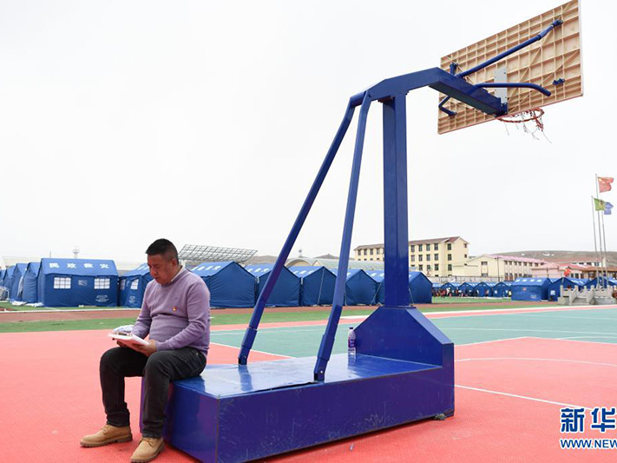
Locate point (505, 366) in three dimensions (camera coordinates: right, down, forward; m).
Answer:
(2.91, 1.99, 7.53)

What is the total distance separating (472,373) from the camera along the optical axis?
6954 mm

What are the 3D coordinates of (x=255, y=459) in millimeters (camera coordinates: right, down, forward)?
(-352, 1516, 3430)

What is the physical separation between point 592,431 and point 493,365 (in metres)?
3.51

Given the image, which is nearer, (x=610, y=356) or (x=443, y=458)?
(x=443, y=458)

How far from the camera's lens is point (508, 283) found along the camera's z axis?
169ft

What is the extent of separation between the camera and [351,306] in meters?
31.1

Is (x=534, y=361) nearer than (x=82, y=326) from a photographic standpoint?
Yes

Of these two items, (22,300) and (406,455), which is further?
(22,300)

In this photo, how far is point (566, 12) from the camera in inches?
279

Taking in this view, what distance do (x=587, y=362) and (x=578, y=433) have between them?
4420 mm

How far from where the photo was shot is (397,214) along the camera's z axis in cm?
513

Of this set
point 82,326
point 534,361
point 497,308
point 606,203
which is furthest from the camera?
point 606,203

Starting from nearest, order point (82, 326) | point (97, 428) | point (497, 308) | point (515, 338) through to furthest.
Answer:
1. point (97, 428)
2. point (515, 338)
3. point (82, 326)
4. point (497, 308)

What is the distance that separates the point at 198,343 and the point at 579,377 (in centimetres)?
521

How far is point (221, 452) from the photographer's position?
128 inches

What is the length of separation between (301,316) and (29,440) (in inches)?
655

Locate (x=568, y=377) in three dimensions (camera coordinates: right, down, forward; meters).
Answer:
(3.37, 1.89, 6.57)

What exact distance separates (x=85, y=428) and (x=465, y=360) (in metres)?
5.83

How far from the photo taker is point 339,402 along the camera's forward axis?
3873mm

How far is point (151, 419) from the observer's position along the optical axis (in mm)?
3527

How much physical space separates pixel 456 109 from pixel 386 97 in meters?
2.96

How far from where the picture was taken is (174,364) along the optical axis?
145 inches
